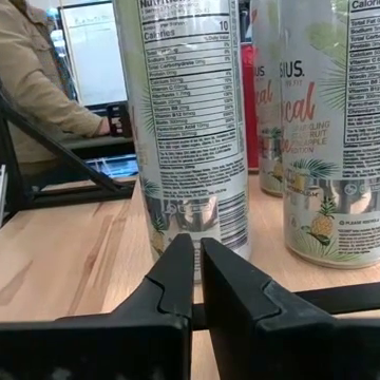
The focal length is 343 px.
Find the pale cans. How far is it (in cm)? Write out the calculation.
Location: (190, 125)
Opposite edges: (135, 142), (244, 136)
Apparent span = √((244 − 135)² + (142 − 136)²) = 109 px
Actual span ≈ 5.1 cm
Depth = focal length × actual span / apparent span = 343 × 5.1 / 109 = 16.0 cm
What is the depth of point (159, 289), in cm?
6.9
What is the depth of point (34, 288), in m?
0.459
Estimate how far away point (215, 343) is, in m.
0.085
